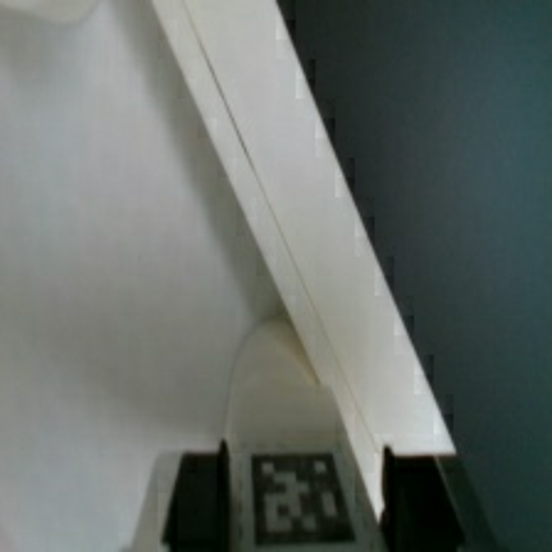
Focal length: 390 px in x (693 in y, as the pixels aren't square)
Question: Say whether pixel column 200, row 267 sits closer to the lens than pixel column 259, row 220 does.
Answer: no

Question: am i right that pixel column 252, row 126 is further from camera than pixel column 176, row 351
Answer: no

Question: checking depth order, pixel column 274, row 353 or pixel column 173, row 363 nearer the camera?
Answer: pixel column 274, row 353

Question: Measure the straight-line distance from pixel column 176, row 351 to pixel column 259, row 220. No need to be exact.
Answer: approx. 2 in

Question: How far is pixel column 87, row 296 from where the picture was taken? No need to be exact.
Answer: approx. 6 in

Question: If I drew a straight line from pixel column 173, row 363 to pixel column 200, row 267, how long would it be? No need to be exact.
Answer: approx. 1 in

